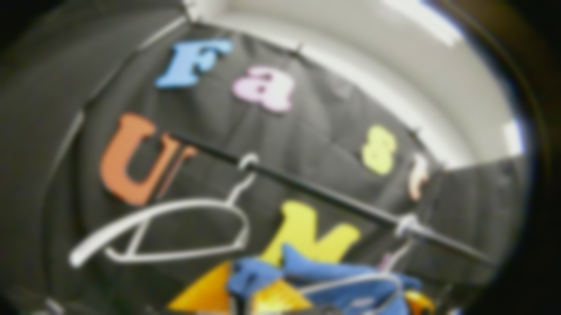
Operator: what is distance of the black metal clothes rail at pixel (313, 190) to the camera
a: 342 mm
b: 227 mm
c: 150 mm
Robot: b
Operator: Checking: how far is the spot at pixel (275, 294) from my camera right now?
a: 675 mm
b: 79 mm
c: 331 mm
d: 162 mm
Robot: b
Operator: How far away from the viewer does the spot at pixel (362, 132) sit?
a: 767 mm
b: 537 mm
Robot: a
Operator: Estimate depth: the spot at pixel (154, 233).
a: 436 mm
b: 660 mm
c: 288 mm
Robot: a
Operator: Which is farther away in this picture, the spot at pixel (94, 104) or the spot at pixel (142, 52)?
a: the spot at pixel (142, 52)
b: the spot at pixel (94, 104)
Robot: a
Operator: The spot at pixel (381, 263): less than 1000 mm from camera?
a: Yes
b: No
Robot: a
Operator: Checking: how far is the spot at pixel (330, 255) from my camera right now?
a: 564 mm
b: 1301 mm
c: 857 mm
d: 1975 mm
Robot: a
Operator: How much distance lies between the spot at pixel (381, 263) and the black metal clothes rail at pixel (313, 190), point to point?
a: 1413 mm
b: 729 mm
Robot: b
